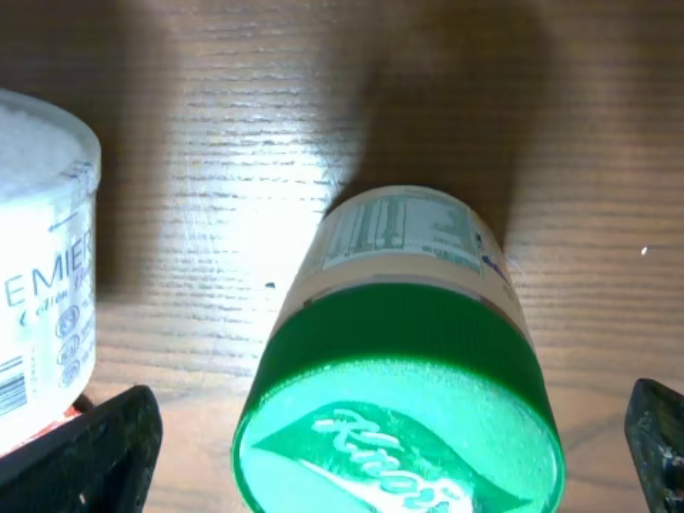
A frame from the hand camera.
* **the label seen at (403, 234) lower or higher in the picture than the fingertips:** higher
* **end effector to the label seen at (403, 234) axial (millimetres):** 35
